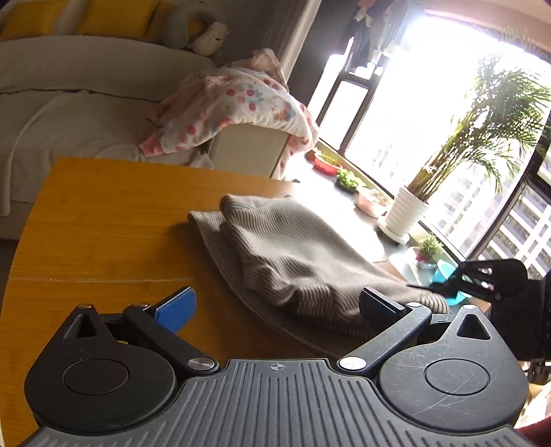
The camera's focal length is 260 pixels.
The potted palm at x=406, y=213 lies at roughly seventy-four inches from the camera.
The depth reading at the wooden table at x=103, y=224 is ten inches.
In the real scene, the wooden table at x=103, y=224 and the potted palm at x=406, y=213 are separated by eighty inches, point to point.
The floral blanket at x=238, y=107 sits twenty-four inches from the camera.
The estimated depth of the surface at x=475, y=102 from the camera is fifty-five inches.
